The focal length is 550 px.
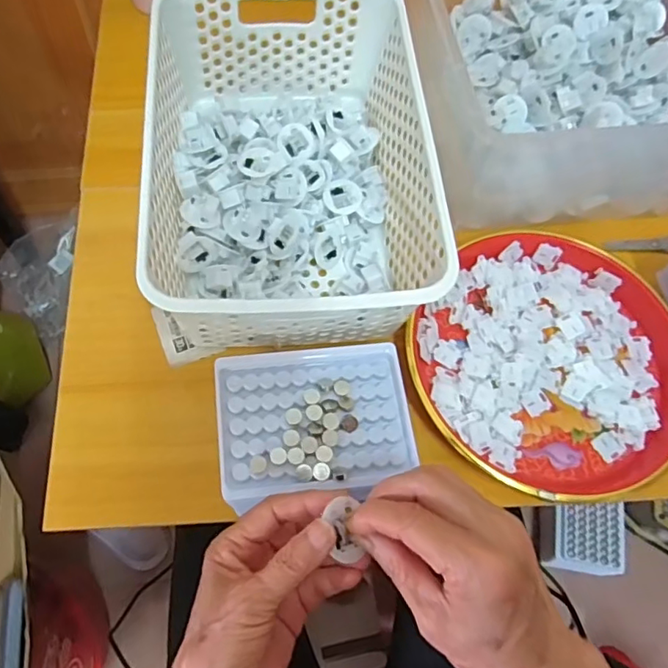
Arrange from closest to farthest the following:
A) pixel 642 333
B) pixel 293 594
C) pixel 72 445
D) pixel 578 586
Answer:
pixel 293 594, pixel 72 445, pixel 642 333, pixel 578 586

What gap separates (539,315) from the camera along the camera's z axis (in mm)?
477

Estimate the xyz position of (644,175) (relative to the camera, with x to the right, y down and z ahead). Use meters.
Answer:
(0.283, -0.146, 0.536)

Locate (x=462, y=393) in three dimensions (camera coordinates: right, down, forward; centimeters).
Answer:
(9.9, 4.6, 44.0)

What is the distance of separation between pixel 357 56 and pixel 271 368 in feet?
1.055

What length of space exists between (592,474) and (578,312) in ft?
0.429

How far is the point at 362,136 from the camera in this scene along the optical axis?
1.620 feet

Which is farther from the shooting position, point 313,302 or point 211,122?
point 211,122

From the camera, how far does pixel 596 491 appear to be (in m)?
0.435

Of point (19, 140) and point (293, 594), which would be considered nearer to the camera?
point (293, 594)

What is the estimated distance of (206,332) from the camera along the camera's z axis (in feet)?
1.307

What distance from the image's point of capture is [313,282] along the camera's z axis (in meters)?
0.474

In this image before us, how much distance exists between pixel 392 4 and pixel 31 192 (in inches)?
32.53

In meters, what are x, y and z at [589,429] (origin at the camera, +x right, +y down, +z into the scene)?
(0.196, 0.074, 0.448)

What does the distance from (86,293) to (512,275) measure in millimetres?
363

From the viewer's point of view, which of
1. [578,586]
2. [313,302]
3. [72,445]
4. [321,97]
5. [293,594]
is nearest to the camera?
[293,594]

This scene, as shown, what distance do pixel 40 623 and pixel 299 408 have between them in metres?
0.417

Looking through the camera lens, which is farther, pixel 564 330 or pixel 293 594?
pixel 564 330

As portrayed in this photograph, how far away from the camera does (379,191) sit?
474 millimetres

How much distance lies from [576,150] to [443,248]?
0.223 m

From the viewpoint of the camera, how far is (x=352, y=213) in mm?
479

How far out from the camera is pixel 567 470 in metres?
0.435

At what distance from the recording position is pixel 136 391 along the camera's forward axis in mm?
420
